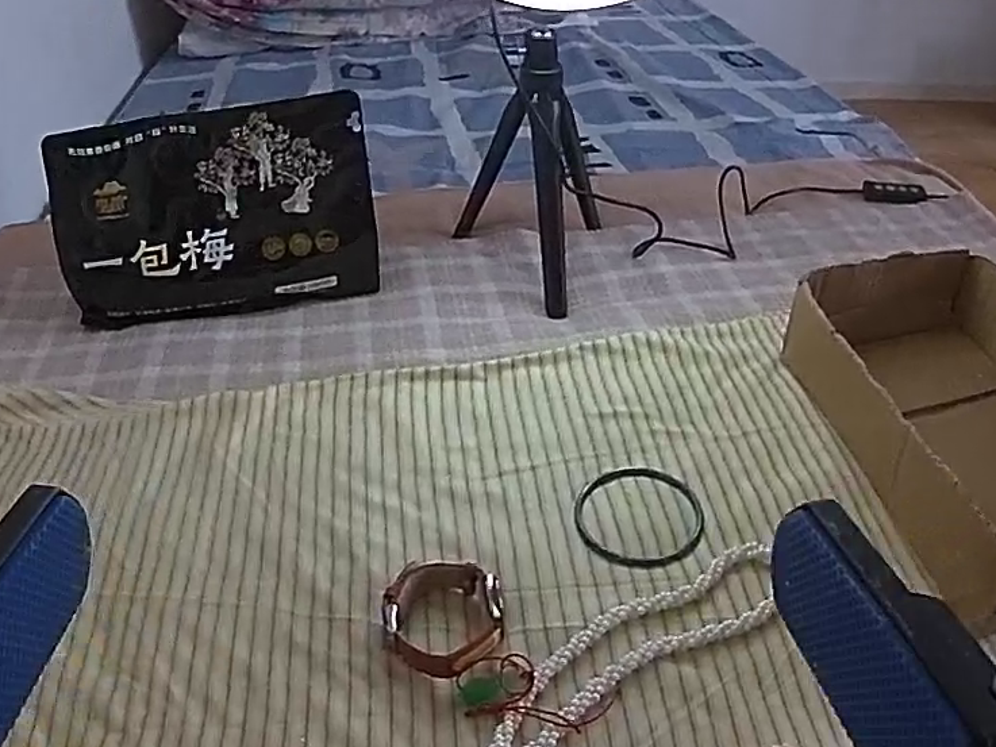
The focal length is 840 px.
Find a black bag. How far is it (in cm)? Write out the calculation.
Location: (241, 207)
Edge pixels: (53, 233), (371, 191)
Size in pixels = √((371 − 53)² + (233 − 191)²) = 321 px
Actual size ≈ 23.4 cm
Distance = focal length × actual size ÷ size in pixels = 840 × 23.4 ÷ 321 = 61.2 cm
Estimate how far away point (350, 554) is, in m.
0.405
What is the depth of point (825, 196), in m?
0.733
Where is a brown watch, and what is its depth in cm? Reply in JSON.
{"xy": [420, 578], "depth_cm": 37.9}
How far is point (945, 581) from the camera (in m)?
0.339
